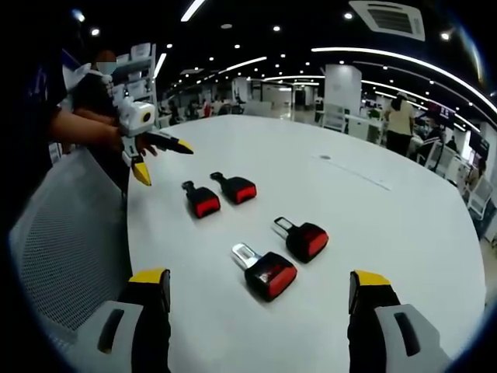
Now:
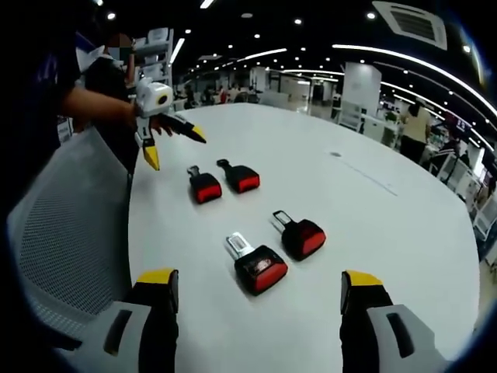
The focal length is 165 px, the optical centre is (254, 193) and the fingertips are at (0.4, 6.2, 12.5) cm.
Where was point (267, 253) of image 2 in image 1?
[276, 259]
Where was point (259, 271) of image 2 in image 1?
[271, 277]
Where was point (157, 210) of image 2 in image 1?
[156, 228]
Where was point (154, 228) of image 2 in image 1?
[155, 245]
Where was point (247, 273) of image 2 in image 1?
[259, 281]
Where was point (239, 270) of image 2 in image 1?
[250, 279]
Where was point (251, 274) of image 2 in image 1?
[263, 281]
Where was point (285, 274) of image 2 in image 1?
[295, 277]
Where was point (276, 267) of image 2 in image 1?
[286, 272]
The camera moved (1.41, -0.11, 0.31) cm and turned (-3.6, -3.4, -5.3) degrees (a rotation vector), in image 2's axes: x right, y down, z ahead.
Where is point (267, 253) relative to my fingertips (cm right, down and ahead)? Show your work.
In image 1: (276, 259)
Lens distortion: small
With the camera's turn undone = (276, 259) rotated by (3.6, 3.4, 5.3) degrees = (280, 250)
Disparity in x = 280 - 267 = 13 px
Pixels from centre = 280 - 254 = 26 px
Depth = (focal length * move right - pixels from centre * move ahead) / disparity = (165 * 1.41 - 26 * 0.31) / 13 = (232.65 - 8.06) / 13 = 224.59 / 13 = 17.3 cm
Right of the camera ≈ 1.5 cm
Down from the camera ≈ 6.7 cm
From the fingertips = (right, down, depth) - fingertips = (1.5, 6.7, 17.3) - (0.4, 6.2, 12.5) = (1.1, 0.5, 4.8) cm
Between the fingers? no
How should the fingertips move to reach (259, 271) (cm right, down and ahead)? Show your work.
In image 1: (271, 277)
Lens distortion: small
With the camera's turn undone = (271, 277) rotated by (3.6, 3.4, 5.3) degrees = (273, 266)
Disparity in x = 273 - 259 = 14 px
Pixels from centre = 273 - 254 = 19 px
Depth = (focal length * move right - pixels from centre * move ahead) / disparity = (165 * 1.41 - 19 * 0.31) / 14 = (232.65 - 5.89) / 14 = 226.76 / 14 = 16.2 cm
Right of the camera ≈ 0.6 cm
Down from the camera ≈ 8.3 cm
From the fingertips = (right, down, depth) - fingertips = (0.6, 8.3, 16.2) - (0.4, 6.2, 12.5) = (0.2, 2.1, 3.7) cm
Between the fingers? no
